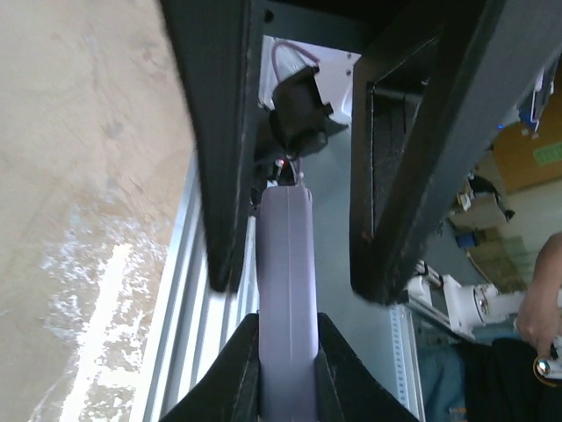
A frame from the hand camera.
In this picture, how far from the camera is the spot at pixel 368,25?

0.099 m

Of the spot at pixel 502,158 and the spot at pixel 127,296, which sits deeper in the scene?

The spot at pixel 502,158

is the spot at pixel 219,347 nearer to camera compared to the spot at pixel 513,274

Yes

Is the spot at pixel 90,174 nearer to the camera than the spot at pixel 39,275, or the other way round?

The spot at pixel 39,275

